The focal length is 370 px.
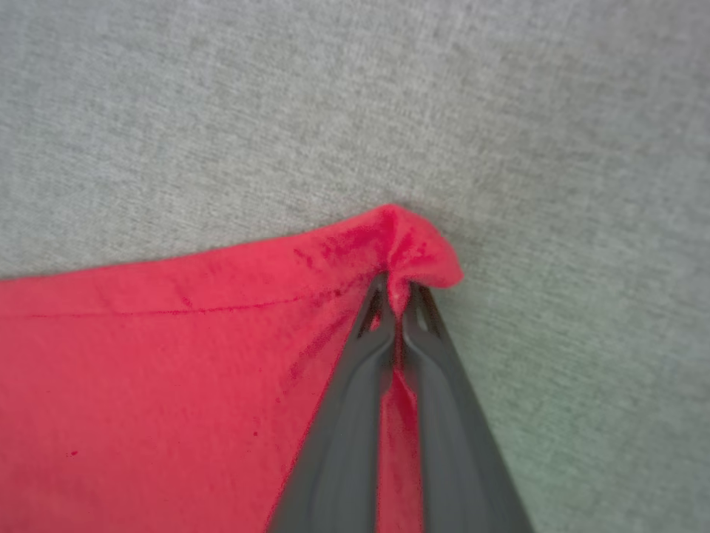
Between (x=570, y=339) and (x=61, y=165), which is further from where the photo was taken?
(x=61, y=165)

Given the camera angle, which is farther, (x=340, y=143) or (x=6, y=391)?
(x=6, y=391)

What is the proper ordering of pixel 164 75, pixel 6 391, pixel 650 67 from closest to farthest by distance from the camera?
1. pixel 650 67
2. pixel 164 75
3. pixel 6 391

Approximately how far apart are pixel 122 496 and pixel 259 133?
12.3 centimetres

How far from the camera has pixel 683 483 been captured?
85 millimetres

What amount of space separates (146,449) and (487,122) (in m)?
0.14

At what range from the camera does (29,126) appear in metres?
0.11

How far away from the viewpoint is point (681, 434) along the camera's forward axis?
0.08 metres

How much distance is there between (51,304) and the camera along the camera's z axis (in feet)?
0.38

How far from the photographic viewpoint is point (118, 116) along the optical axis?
0.10 metres

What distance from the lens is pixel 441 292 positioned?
0.09 meters

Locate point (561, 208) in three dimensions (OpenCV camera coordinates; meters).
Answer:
(0.050, -0.014, 0.082)

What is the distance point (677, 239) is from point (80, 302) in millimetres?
164

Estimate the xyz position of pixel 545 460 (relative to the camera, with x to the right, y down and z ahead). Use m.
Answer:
(0.051, 0.052, 0.092)

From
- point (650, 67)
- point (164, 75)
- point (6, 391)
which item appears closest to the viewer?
point (650, 67)

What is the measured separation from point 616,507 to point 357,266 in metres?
0.10

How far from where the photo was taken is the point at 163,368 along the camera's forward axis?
0.363 feet

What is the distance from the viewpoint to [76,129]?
0.11 metres

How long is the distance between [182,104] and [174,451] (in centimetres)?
10.1

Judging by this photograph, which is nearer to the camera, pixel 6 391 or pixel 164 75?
pixel 164 75

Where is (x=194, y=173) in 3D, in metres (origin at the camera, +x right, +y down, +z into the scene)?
(-0.043, -0.025, 0.101)

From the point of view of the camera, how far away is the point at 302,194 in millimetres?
95

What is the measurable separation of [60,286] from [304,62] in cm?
9.8
